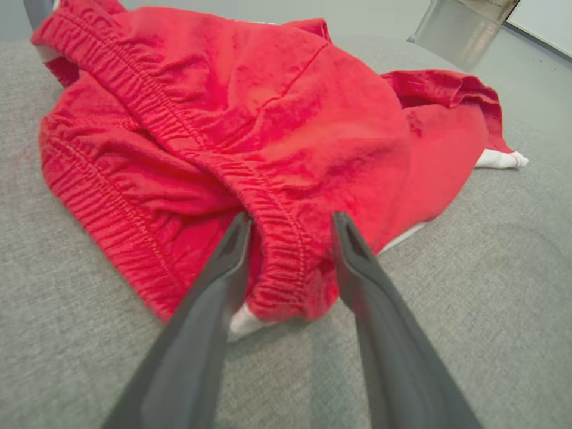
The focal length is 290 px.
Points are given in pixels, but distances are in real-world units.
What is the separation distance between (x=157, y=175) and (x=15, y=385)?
0.258ft

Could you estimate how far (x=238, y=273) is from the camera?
83 mm

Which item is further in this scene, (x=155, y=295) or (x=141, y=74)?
(x=141, y=74)

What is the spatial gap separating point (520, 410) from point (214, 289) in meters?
0.145

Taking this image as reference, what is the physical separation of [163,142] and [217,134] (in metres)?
0.023

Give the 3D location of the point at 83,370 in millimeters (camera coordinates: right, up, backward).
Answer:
(-61, -47, -86)

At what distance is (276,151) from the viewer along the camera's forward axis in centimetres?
12.5

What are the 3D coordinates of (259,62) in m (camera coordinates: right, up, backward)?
(-0.014, 0.082, -0.153)

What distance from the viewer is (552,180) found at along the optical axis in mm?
278

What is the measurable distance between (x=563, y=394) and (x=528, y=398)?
0.089ft

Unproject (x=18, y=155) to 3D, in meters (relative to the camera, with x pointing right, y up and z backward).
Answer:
(-0.120, 0.026, -0.123)

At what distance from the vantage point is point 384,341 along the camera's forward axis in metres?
0.065

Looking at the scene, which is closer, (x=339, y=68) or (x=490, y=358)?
(x=490, y=358)

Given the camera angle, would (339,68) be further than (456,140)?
No

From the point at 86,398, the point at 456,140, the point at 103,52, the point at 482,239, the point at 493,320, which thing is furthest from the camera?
the point at 456,140

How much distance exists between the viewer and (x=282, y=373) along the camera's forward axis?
102 mm

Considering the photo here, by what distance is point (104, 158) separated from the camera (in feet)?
0.360

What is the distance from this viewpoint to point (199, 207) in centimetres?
11.6

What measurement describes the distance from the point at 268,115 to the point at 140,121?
57mm

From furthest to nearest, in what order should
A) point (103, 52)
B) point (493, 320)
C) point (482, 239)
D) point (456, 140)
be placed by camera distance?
point (456, 140) → point (482, 239) → point (493, 320) → point (103, 52)

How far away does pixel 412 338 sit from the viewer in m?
0.065

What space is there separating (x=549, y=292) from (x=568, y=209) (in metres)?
0.131

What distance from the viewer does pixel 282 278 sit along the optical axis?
0.324 ft
